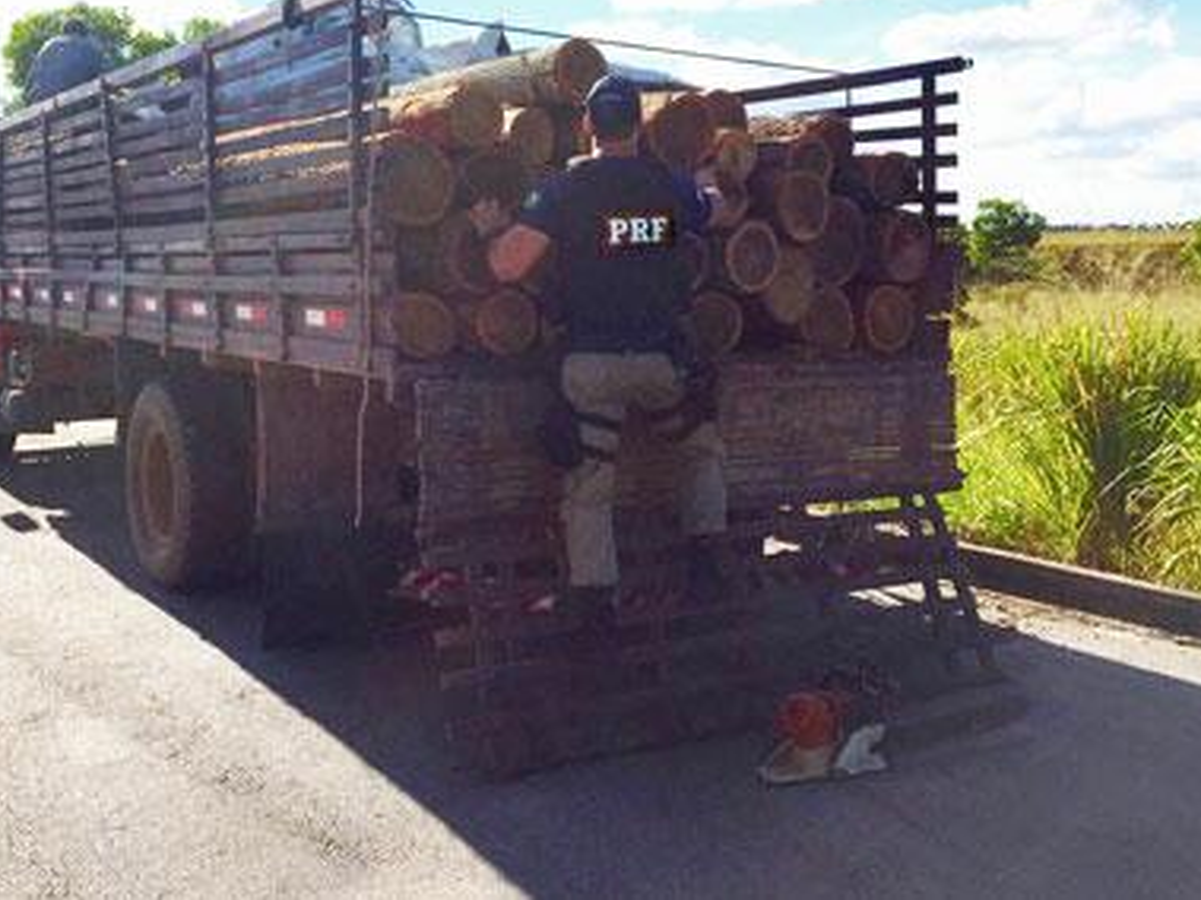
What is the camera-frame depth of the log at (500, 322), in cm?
477.7
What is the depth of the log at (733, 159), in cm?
507.0
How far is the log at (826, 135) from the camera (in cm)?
545.5
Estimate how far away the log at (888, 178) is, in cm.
555.9
